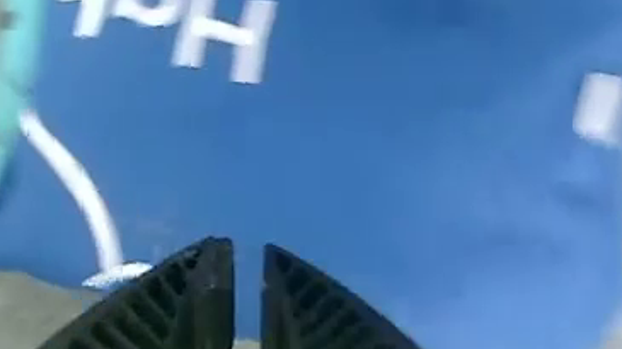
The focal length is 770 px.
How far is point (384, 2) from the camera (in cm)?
20.0
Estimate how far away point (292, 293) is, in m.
0.120
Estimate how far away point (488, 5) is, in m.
0.209
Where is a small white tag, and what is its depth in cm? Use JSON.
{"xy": [604, 94], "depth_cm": 22.6}
